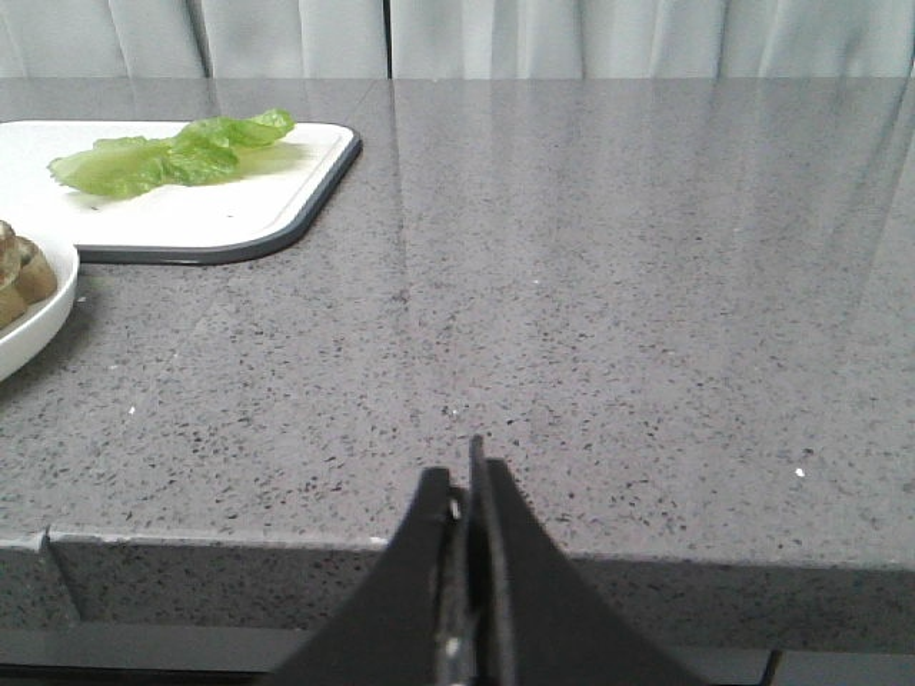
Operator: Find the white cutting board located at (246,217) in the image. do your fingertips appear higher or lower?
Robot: lower
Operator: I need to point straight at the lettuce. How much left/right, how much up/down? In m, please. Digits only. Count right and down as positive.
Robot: -0.206, -0.010
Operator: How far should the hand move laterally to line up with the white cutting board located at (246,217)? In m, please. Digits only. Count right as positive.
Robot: -0.121
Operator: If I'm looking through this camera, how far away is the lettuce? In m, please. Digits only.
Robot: 0.430
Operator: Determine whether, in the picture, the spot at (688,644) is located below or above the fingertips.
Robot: below
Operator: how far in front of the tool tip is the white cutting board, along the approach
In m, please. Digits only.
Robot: 0.294
